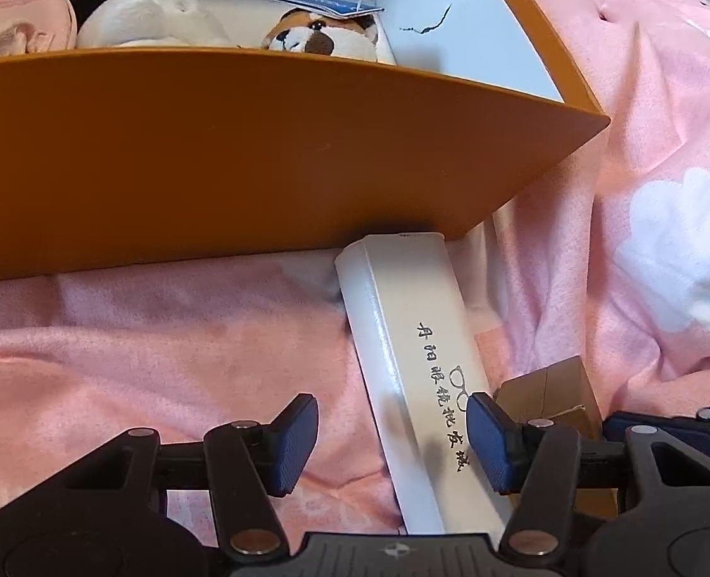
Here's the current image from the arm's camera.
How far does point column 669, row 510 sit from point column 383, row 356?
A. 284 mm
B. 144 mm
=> B
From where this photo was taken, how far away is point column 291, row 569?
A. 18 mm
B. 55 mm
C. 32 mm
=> B
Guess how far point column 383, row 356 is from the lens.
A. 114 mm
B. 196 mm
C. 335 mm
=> B
